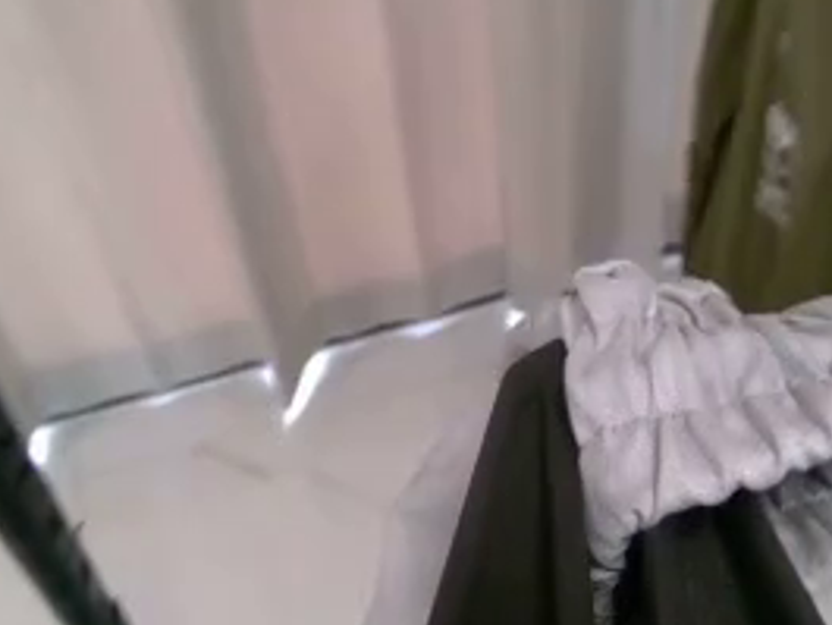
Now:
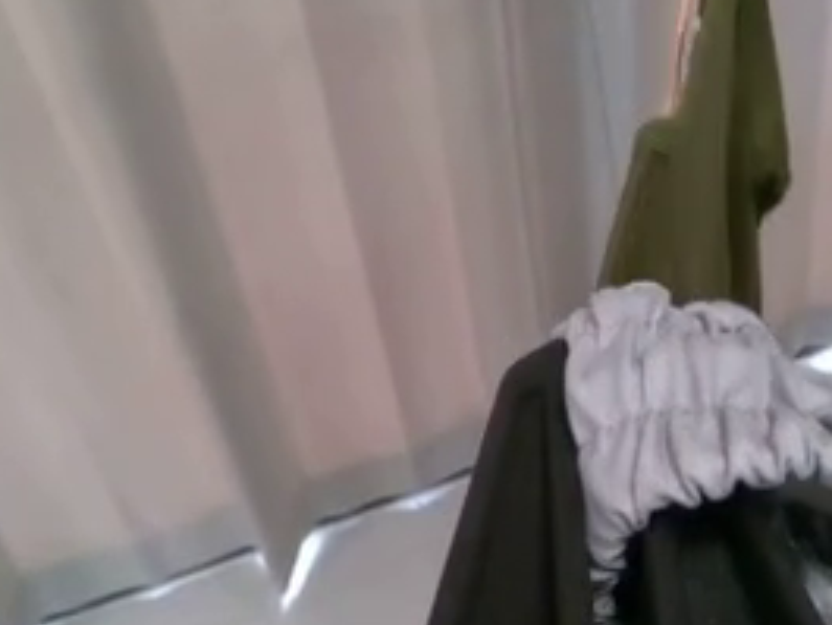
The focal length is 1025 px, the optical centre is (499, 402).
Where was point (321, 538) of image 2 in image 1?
[328, 358]
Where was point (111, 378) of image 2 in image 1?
[128, 175]
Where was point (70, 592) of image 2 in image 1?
[76, 393]
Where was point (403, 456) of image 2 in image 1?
[416, 282]
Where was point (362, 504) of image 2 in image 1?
[371, 326]
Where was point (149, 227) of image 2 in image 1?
[177, 15]
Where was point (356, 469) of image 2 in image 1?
[367, 291]
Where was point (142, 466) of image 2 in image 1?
[155, 270]
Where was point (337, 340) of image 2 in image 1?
[359, 155]
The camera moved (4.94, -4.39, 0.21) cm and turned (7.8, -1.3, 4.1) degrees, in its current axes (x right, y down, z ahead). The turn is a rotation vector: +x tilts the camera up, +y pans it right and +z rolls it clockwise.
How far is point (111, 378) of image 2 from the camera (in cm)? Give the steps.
Same point in image 1: (128, 175)
Lens distortion: small
Without the rotation = (128, 175) rotated by (-7.8, 1.3, -4.1) degrees = (151, 344)
Parallax in x = 151 - 111 = 40 px
Pixels from centre = 151 - 499 = -348 px
Depth = (focal length × move right - pixels from centre × move ahead) / parallax = (1025 × 4.94 - (-348) × 0.21) / 40 = (5063.5 - (-73.08)) / 40 = 5136.58 / 40 = 128.4 cm
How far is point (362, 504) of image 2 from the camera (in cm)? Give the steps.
Same point in image 1: (371, 326)
Lens distortion: small
Without the rotation = (371, 326) rotated by (-7.8, 1.3, -4.1) degrees = (395, 474)
Parallax in x = 395 - 362 = 33 px
Pixels from centre = 395 - 499 = -104 px
Depth = (focal length × move right - pixels from centre × move ahead) / parallax = (1025 × 4.94 - (-104) × 0.21) / 33 = (5063.5 - (-21.84)) / 33 = 5085.34 / 33 = 154.1 cm
